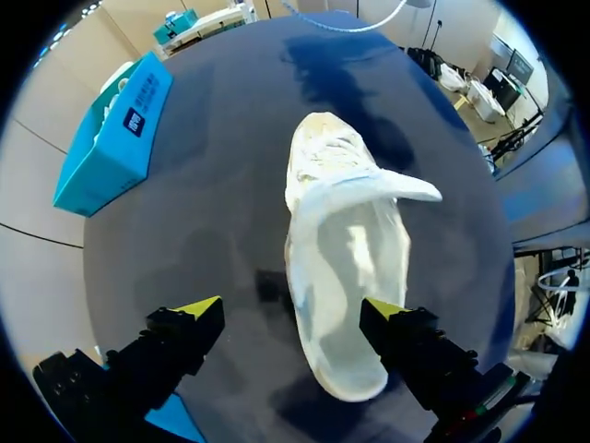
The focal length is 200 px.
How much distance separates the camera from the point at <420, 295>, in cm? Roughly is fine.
about 20 centimeters
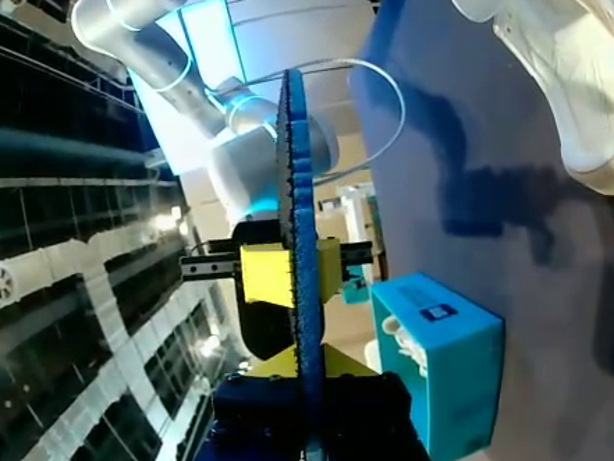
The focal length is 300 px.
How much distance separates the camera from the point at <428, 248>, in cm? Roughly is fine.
about 63 centimeters
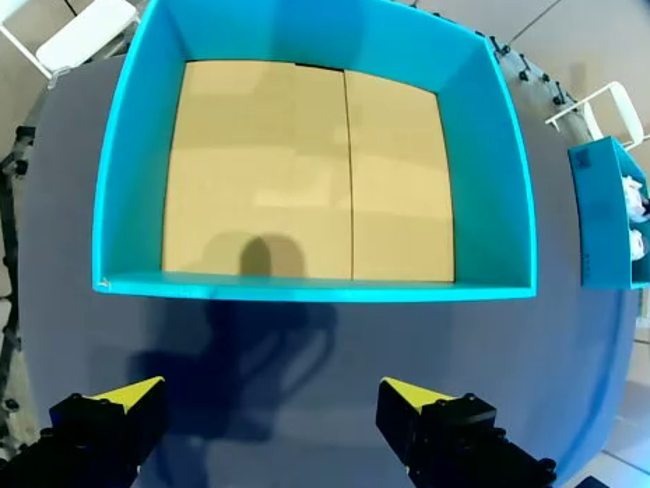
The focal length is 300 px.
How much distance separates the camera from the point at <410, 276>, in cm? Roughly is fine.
about 35 centimeters
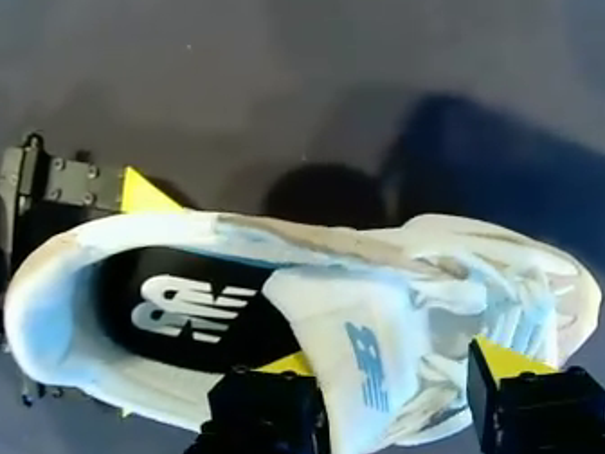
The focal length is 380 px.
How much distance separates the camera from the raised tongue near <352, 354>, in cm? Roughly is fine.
about 10 centimeters
